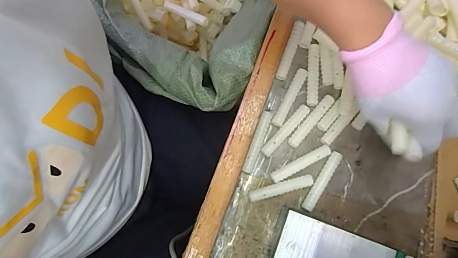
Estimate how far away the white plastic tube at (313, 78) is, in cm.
43.8
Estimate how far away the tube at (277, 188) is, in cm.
41.0
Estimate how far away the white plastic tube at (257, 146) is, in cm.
42.1
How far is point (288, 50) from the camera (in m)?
0.436
